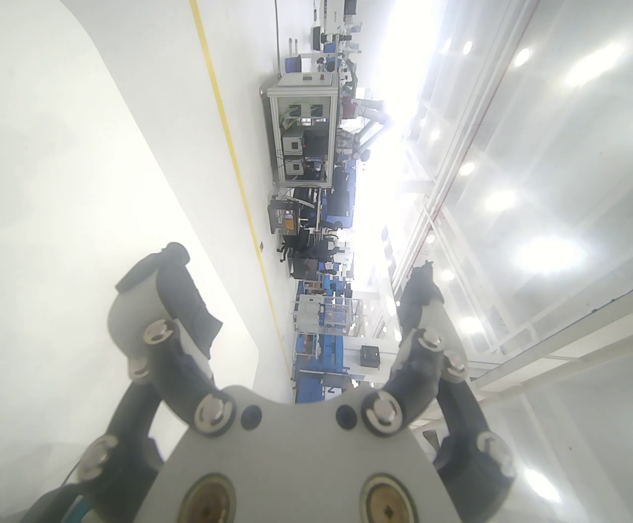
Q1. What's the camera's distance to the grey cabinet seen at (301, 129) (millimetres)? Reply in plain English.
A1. The camera sees the grey cabinet seen at (301, 129) at a depth of 2998 mm.

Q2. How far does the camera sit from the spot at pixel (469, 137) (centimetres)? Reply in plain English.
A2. From the viewpoint of this photo, the spot at pixel (469, 137) is 465.8 cm away.

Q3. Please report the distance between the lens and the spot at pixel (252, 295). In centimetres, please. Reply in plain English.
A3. In camera coordinates, the spot at pixel (252, 295) has a depth of 274.9 cm.

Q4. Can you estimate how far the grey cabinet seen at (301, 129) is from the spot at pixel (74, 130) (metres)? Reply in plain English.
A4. The spot at pixel (74, 130) and the grey cabinet seen at (301, 129) are 3.226 m apart.

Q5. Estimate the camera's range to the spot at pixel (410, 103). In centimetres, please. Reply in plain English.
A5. The z-distance from the camera to the spot at pixel (410, 103) is 580.7 cm.

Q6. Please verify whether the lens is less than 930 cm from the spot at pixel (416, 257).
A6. Yes

